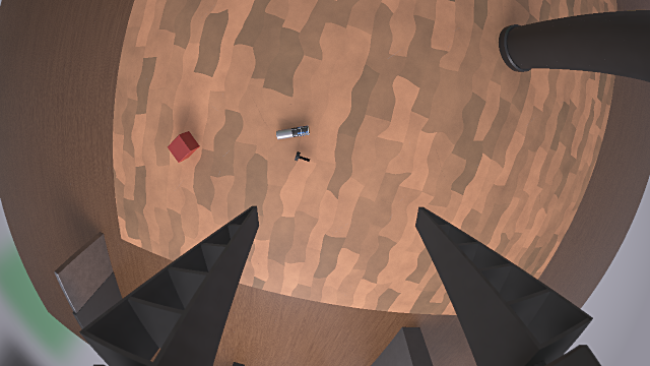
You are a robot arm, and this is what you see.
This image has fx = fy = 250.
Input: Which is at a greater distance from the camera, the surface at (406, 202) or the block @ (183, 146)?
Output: surface at (406, 202)
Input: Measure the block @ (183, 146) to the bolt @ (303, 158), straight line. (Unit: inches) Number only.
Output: 7.7
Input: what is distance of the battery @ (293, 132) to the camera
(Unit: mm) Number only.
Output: 367
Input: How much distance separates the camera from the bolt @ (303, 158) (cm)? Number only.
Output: 38.6
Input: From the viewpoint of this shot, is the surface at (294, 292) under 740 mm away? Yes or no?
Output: Yes.
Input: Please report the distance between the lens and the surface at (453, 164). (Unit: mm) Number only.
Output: 399
